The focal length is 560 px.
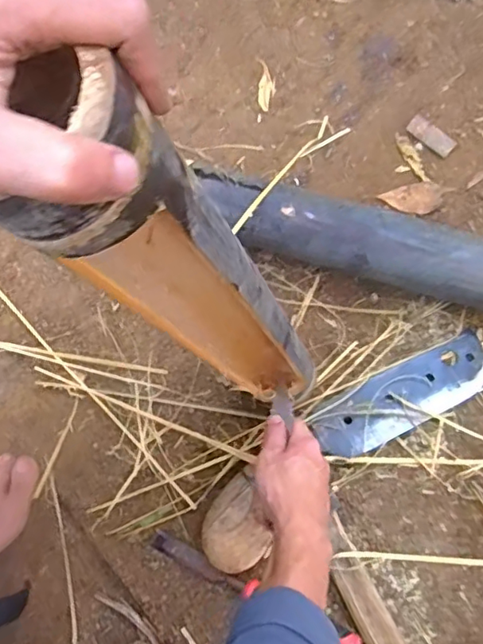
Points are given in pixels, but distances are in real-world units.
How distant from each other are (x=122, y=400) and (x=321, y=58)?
53.2cm

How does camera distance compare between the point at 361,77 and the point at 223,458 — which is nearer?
the point at 223,458

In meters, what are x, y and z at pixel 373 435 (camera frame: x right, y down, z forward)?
(0.147, 0.125, 0.629)

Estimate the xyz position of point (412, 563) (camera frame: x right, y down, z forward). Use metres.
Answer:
(0.179, 0.253, 0.596)

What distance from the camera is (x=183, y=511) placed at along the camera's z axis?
24.86 inches

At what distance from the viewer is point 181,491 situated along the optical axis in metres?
0.636

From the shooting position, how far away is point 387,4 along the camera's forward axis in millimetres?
788

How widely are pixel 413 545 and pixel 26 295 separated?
21.44 inches

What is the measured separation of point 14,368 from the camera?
0.696m

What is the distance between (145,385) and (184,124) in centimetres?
36.1

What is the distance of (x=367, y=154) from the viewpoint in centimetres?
74.5

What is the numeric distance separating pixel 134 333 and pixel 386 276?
0.308 m

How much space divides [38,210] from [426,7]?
2.559 ft

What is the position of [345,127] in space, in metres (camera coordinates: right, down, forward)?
(0.140, -0.260, 0.752)

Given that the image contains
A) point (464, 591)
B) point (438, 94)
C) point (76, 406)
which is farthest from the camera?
point (438, 94)

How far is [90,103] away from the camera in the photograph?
7.66 inches

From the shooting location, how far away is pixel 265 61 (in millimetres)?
775

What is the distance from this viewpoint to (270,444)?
1.806 feet

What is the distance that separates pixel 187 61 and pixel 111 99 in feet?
2.158

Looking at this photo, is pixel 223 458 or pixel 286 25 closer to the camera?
pixel 223 458

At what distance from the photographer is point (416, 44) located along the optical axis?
77.5 cm

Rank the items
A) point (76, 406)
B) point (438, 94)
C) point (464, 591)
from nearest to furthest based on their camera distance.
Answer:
point (464, 591), point (76, 406), point (438, 94)
